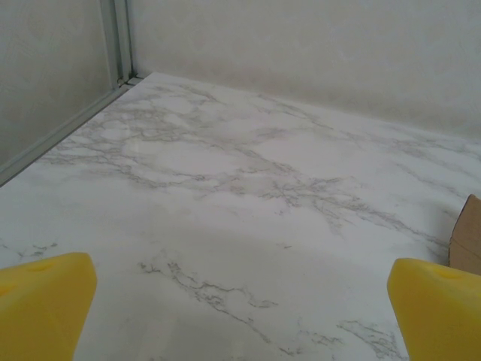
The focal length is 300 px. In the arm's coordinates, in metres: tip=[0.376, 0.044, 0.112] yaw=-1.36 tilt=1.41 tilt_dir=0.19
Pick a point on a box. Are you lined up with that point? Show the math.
Box: at (468, 233)
Spot straight below the gripper: below the image
Gap right in the image ~ 0.202 m
Gap up in the image ~ 0.110 m
Image right, in the arm's axes = (cos(yaw), sin(yaw)) = (cos(-1.36), sin(-1.36)) = (0.209, -0.978)
Image up, in the arm's axes = (-sin(yaw), cos(yaw)) = (0.978, 0.209)
Move = gap right * image right + gap up * image up = 0.202 * (0.209, -0.978) + 0.110 * (0.978, 0.209) = (0.150, -0.175) m
Goal = tip + move = (0.376, 0.044) + (0.150, -0.175) = (0.526, -0.131) m
Distance to move = sqrt(0.150**2 + (-0.175)**2) = 0.230 m
Lined up (within 0.02 m)? 0.230 >= 0.02, so no
